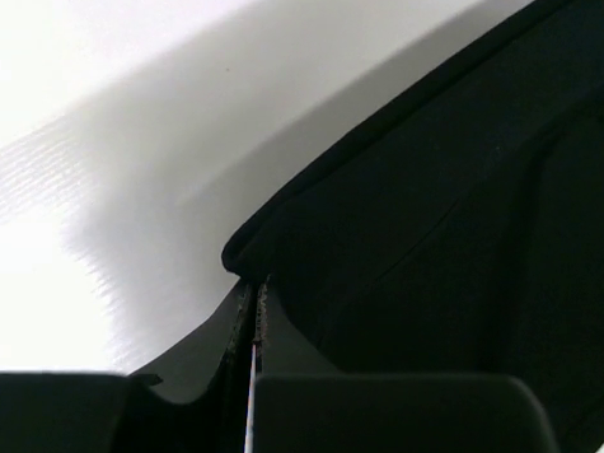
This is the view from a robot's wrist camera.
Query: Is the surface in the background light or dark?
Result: light
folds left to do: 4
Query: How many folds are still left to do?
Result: 4 folds
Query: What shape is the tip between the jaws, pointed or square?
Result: pointed
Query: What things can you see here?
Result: dark fabric, gripper jaws, pale surface
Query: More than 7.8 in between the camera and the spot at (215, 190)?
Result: Yes.
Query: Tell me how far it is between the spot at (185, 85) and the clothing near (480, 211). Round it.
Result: 7 in.
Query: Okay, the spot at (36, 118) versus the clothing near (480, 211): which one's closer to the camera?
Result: The spot at (36, 118).
